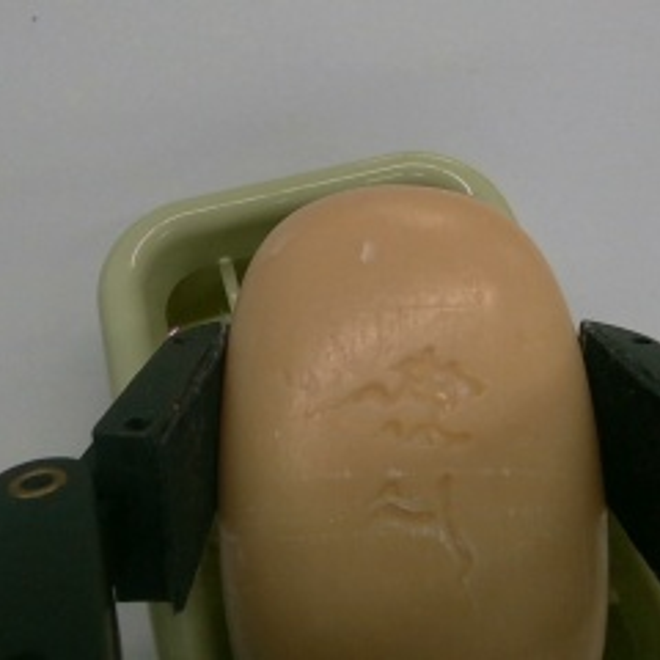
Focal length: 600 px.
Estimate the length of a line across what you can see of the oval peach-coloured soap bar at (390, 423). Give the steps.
True size ≈ 5.2 cm
Edge pixels: (224, 423), (592, 423)
Apparent size = 592 - 224 = 368 px
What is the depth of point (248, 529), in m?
0.08
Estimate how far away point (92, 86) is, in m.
0.17
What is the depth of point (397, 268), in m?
0.08
